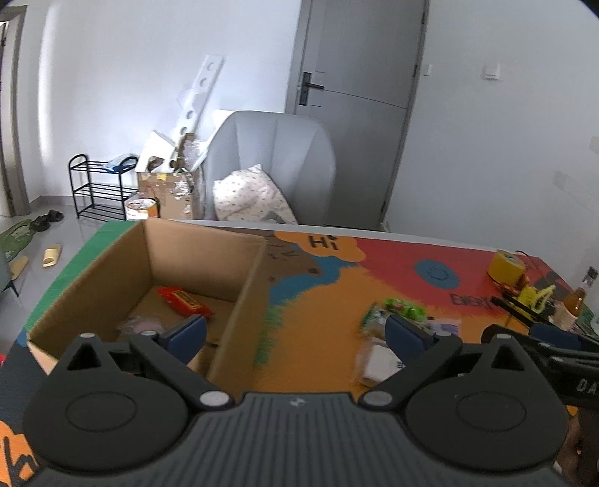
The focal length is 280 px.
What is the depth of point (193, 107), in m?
1.56
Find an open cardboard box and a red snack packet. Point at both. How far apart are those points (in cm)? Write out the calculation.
Open cardboard box: at (247, 285), depth ≈ 22.4 cm
Red snack packet: at (184, 300), depth ≈ 30.3 cm
Gap in the image plane ≈ 9.6 cm
Depth gap = 30.3 − 22.4 = 7.9 cm
Straight-line distance = √(gap in the image plane² + depth gap²) = √(9.6² + 7.9²) = 12.4 cm
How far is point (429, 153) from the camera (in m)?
1.49
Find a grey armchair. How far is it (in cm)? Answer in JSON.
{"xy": [277, 165], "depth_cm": 103.4}
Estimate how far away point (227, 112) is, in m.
1.63
